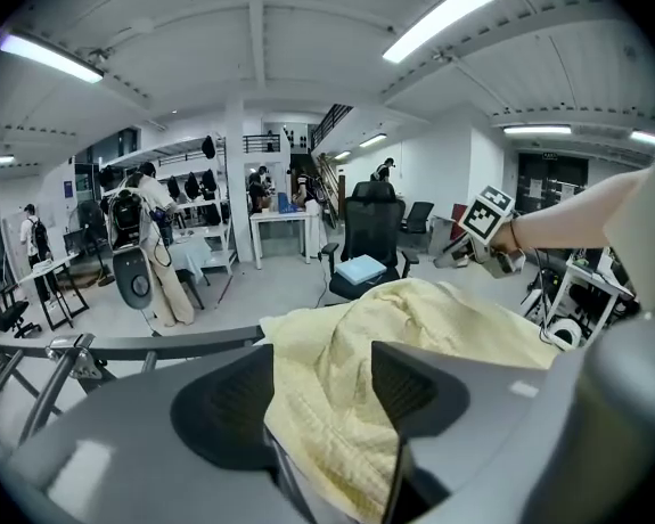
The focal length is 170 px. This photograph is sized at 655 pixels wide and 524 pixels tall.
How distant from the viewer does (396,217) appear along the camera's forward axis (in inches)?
51.47

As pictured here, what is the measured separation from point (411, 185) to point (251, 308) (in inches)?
162.21

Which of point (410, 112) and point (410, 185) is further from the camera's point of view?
point (410, 185)

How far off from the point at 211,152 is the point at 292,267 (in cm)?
186.9

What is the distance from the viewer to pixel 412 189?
363.6 cm

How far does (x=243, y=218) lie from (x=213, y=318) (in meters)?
1.651

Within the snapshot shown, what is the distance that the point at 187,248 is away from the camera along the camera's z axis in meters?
1.303

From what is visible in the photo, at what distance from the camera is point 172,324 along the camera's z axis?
1211mm

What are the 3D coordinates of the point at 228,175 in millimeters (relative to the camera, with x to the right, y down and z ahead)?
(-1456, -1274, 2160)

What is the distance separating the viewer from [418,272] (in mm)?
2326

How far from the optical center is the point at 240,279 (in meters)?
2.098

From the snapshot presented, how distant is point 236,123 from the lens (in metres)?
1.941

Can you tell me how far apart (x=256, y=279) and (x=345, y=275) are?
1389 millimetres

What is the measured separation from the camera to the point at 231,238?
102.80 inches

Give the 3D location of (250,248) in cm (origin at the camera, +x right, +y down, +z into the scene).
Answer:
(-127.6, -21.6, 267.5)

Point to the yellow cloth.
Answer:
(330, 428)

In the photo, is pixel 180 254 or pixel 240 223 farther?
pixel 240 223

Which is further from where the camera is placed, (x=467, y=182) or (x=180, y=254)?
(x=467, y=182)
